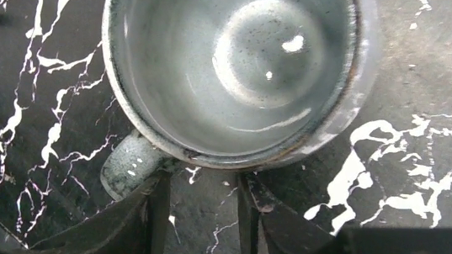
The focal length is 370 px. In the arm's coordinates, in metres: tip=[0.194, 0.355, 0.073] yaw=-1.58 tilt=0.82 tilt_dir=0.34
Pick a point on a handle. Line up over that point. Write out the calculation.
Handle: at (135, 161)
Where the gripper would land: (240, 156)
Offset right in the image ≈ -0.017 m
Offset up in the image ≈ 0.010 m
Image right, in the arm's axes = (cos(yaw), sin(yaw)) = (cos(-1.58), sin(-1.58)) = (-0.009, -1.000)
Image up, in the arm's axes = (-sin(yaw), cos(yaw)) = (1.000, -0.009)
Move = offset right * image right + offset up * image up = -0.017 * (-0.009, -1.000) + 0.010 * (1.000, -0.009) = (0.010, 0.017) m
Goal = tip + move = (0.194, 0.355) + (0.010, 0.017) = (0.204, 0.372) m
Length of the move = sqrt(0.010^2 + 0.017^2) = 0.01972 m
Lined up to begin with (within 0.02 m)? 0.01972 < 0.02, so yes
